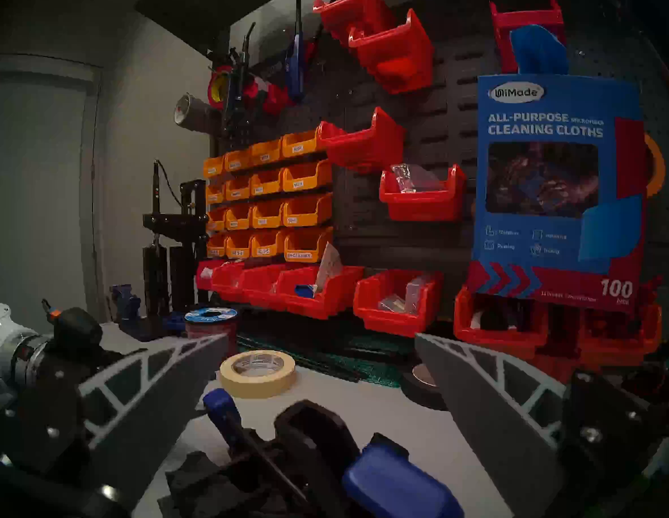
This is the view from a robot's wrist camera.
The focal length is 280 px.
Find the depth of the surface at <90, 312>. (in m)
Somewhere near 1.738 metres.

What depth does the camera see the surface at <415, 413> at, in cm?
It's 33.4 centimetres away.

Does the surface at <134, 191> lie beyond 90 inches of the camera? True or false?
false

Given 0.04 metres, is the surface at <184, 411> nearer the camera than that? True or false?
false

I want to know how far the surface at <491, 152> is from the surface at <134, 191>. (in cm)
approx 174.7 centimetres

